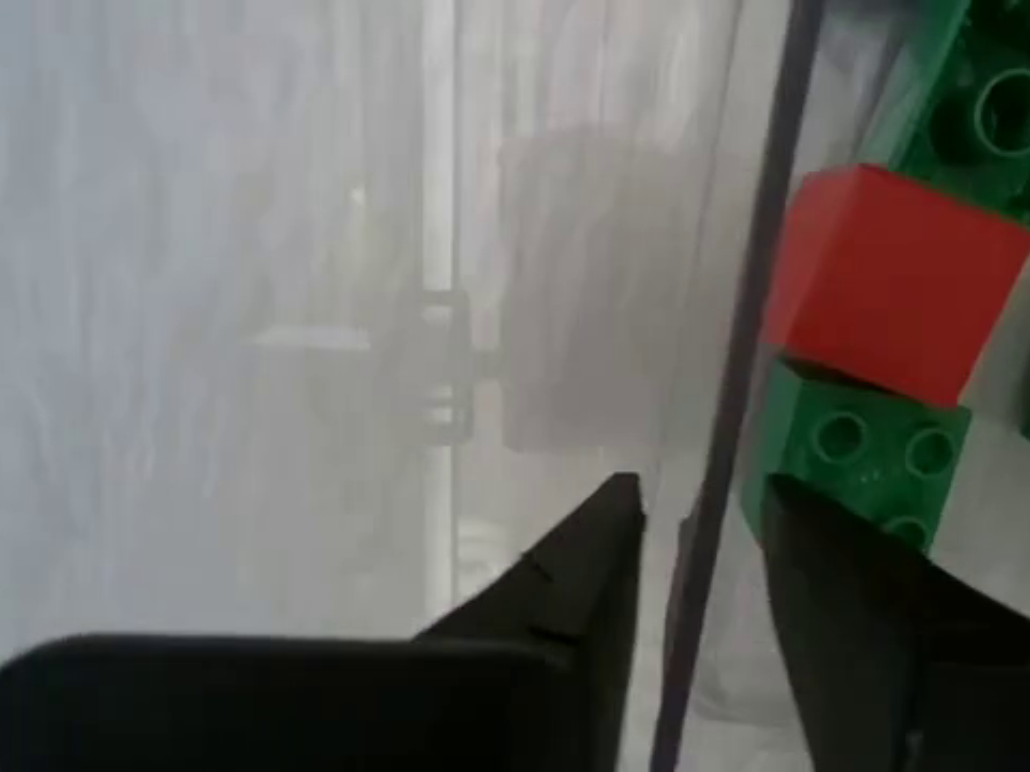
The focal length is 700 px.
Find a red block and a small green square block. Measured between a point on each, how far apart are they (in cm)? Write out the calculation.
Red block: at (898, 258), depth ≈ 10.7 cm
Small green square block: at (859, 440), depth ≈ 12.1 cm
Offset in the image plane ≈ 2.9 cm
Depth offset = 12.1 - 10.7 = 1.4 cm
Straight-line distance = √(offset in the image plane² + depth offset²) = √(2.9² + 1.4²) = 3.2 cm
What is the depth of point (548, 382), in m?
0.141
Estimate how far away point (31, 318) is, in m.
0.135
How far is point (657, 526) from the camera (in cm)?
14.9
